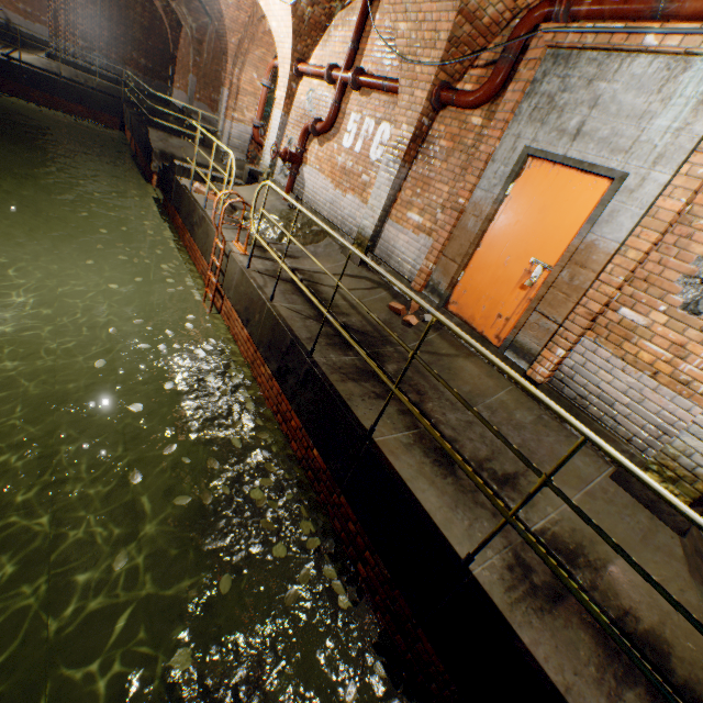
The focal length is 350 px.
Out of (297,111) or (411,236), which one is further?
(297,111)

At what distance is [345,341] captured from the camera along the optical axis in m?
4.69

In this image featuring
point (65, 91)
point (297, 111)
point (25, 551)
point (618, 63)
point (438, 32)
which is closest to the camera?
point (618, 63)

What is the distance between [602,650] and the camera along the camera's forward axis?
233cm

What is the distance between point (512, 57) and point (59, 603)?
987 centimetres

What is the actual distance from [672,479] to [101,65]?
82.6ft

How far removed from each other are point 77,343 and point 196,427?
5.14 m

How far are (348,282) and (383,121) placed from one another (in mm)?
3013

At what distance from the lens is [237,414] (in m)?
5.77

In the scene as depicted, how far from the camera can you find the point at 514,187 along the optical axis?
14.4 feet

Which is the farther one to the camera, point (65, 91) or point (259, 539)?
point (65, 91)

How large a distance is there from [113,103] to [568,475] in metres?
22.3

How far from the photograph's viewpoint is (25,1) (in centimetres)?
2067

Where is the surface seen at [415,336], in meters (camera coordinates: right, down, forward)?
(0.92, -0.21, 5.02)

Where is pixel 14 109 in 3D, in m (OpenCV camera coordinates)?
(-14.23, -10.23, 14.85)

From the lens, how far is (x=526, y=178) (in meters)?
4.28

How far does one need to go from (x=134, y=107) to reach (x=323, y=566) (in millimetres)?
21663

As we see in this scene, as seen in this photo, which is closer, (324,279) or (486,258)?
(486,258)

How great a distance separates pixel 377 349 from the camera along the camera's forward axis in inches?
179

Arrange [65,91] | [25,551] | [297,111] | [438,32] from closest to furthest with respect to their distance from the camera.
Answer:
[438,32] → [25,551] → [297,111] → [65,91]

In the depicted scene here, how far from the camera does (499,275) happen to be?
4.56m

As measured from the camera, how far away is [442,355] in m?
4.75

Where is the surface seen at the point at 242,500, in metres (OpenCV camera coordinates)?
(-1.75, 2.39, 5.64)
